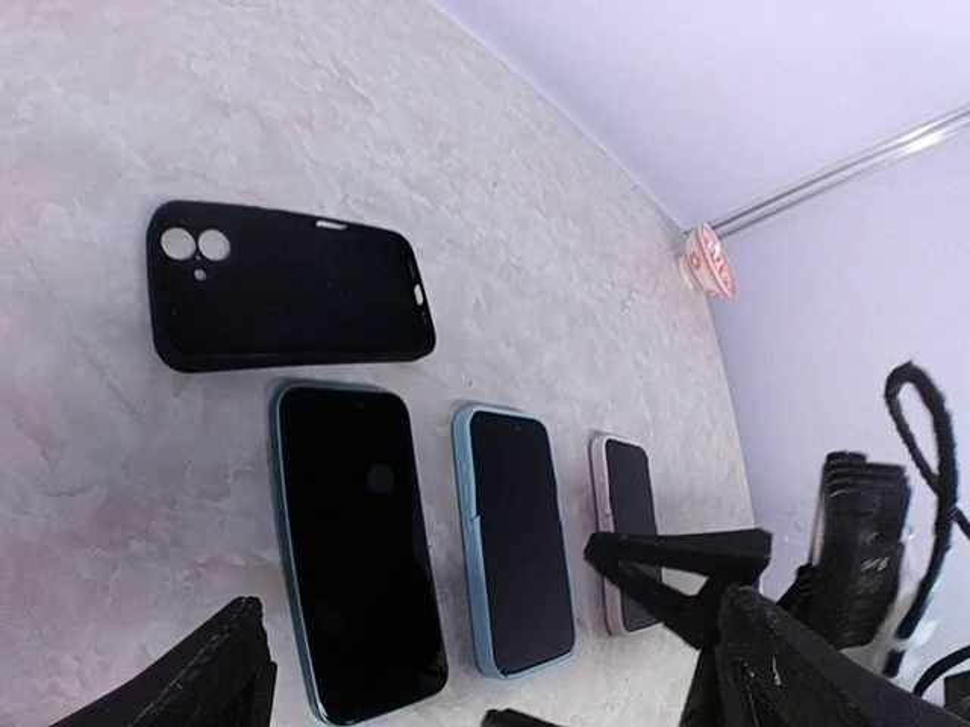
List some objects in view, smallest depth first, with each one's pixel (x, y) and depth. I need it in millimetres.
- black smartphone: [353, 541], 217 mm
- black phone case: [291, 288], 237 mm
- black smartphone: [522, 605], 270 mm
- black smartphone: [623, 496], 382 mm
- red and white cup: [704, 264], 697 mm

